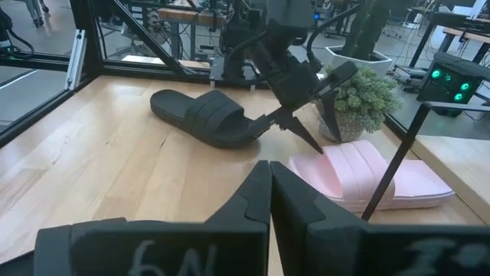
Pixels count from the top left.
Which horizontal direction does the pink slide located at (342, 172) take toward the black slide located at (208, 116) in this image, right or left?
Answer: left
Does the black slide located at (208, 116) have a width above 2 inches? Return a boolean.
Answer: true
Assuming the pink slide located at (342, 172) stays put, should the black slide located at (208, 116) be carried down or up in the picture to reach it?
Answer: down
